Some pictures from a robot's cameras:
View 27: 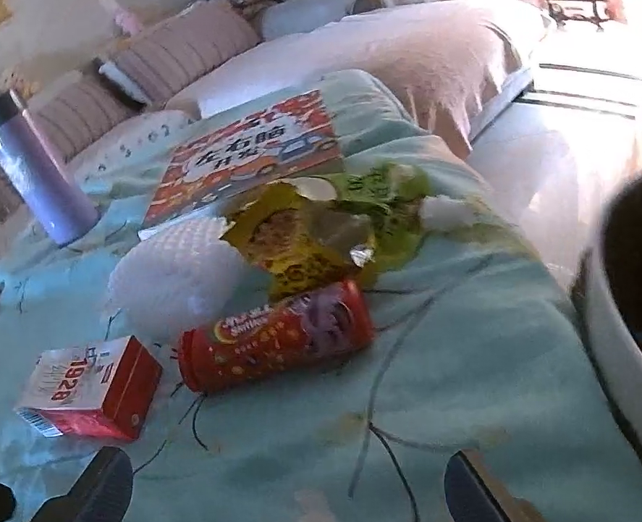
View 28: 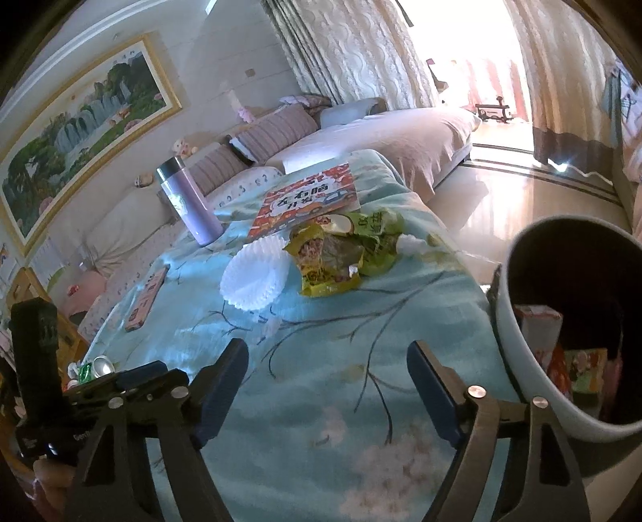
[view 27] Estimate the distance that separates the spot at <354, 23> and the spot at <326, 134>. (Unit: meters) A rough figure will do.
1.47 meters
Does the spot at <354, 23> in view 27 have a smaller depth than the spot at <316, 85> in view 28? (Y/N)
Y
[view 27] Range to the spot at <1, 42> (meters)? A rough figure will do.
1.55 meters
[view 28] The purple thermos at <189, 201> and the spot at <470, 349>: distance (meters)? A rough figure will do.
0.48 meters
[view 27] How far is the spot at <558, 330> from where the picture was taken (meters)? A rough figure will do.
0.16 meters
